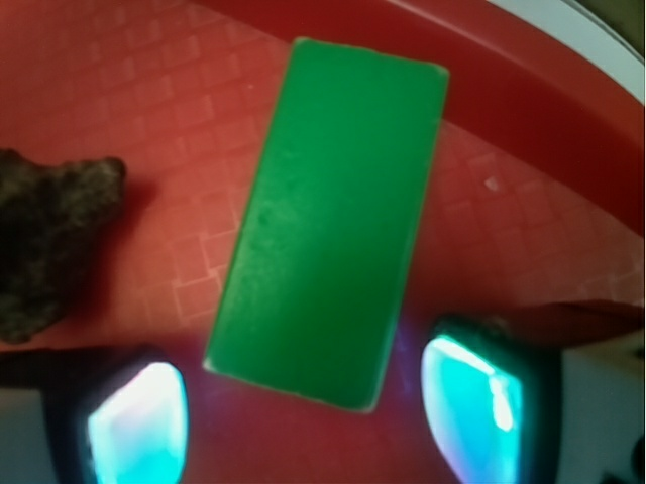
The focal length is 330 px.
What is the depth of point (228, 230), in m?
0.072
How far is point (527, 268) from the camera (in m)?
0.069
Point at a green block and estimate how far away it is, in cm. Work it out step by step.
Location: (310, 303)
Edge pixels: (287, 392), (378, 54)
Size in pixels = √((378 − 287)² + (392 − 54)²) = 350 px
Actual size ≈ 6.0 cm
Depth = focal length × actual size / size in pixels = 330 × 6.0 / 350 = 5.7 cm
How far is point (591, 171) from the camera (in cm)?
6.5
